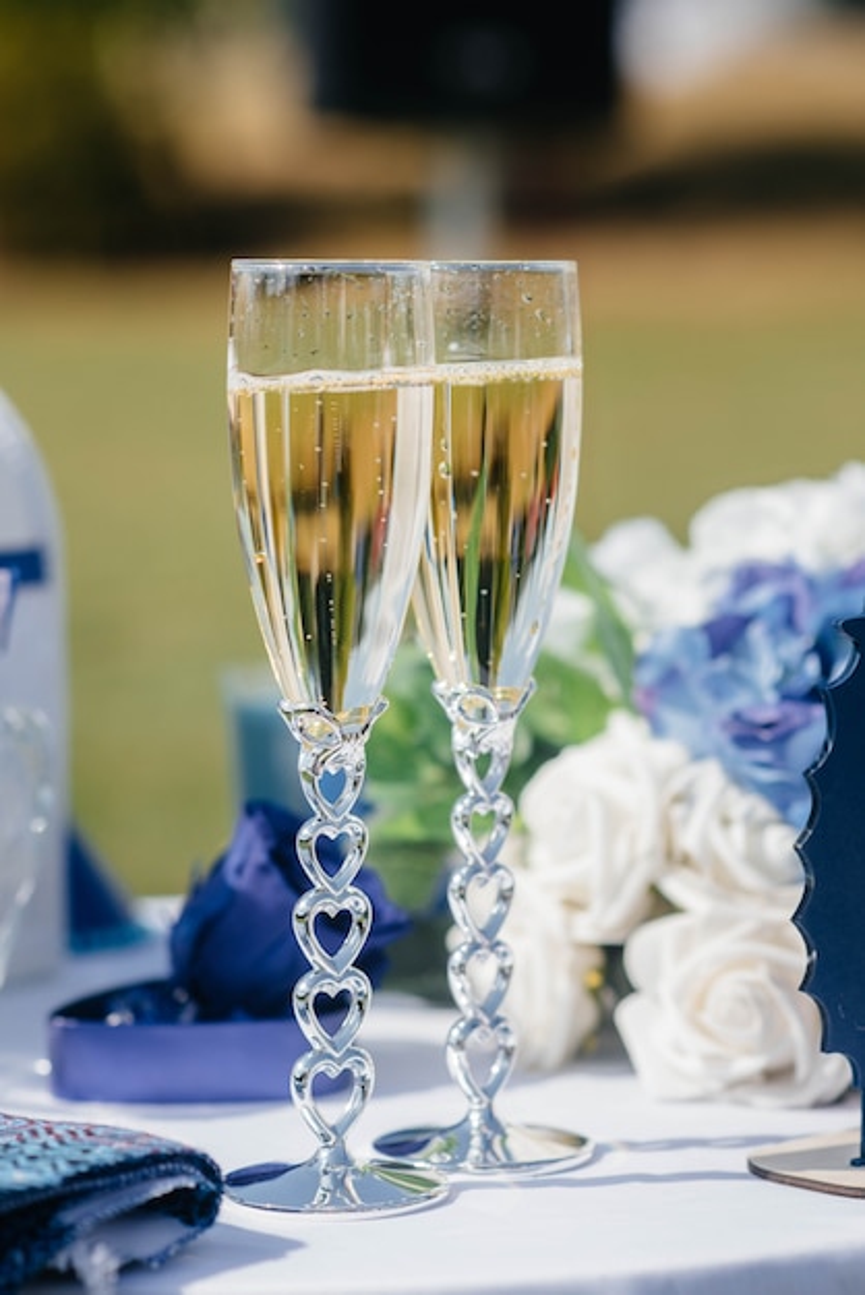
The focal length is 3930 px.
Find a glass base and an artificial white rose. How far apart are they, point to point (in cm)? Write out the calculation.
Glass base: at (338, 1186), depth ~ 105.2 cm
Artificial white rose: at (725, 1012), depth ~ 114.4 cm
Offset in the image plane ~ 11.7 cm
Depth offset = 114.4 - 105.2 = 9.2 cm
Distance = sqrt(offset in the image plane**2 + depth offset**2) = sqrt(11.7**2 + 9.2**2) = 14.9 cm
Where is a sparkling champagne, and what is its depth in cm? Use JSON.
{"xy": [332, 524], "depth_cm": 103.8}
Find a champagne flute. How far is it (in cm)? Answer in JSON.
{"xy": [334, 640], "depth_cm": 105.0}
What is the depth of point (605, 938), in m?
1.180
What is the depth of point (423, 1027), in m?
1.246
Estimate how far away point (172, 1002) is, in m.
1.198
